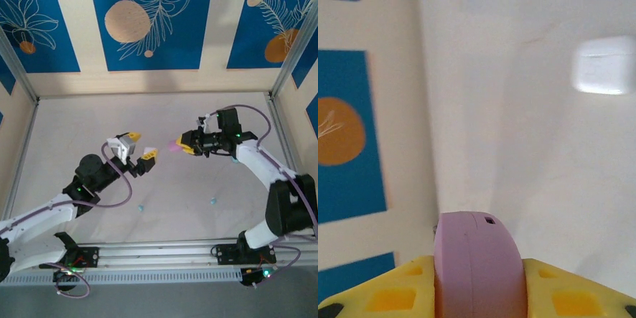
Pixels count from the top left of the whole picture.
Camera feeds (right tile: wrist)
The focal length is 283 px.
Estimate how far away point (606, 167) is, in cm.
26.3
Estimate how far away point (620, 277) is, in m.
0.267
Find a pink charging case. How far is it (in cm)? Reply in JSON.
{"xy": [479, 280], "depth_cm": 7.4}
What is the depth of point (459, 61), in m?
0.517
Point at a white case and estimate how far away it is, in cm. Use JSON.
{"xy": [607, 64], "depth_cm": 22.3}
